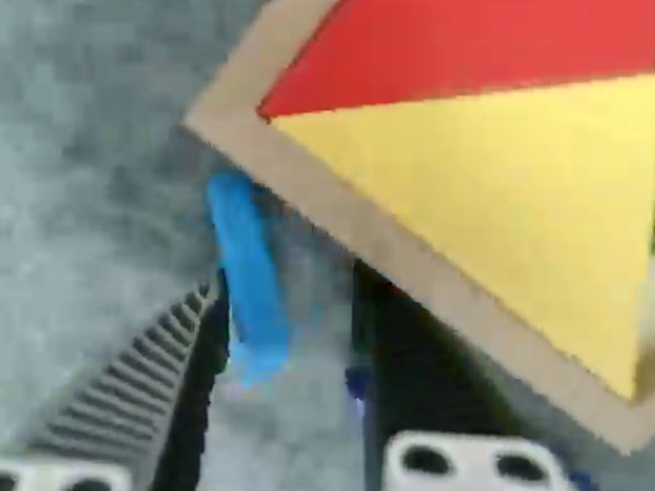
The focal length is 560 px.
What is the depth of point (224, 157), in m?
0.112
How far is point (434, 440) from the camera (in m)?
0.073
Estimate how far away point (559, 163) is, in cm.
10.3
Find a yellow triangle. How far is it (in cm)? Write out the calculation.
Pixel: (528, 184)
Edge pixels: (451, 260), (590, 82)
Size in the image = √((590 - 451)² + (260 - 82)²) = 226 px
Real size ≈ 4.0 cm
Distance = focal length × real size / size in the image = 560 × 4.0 / 226 = 9.9 cm
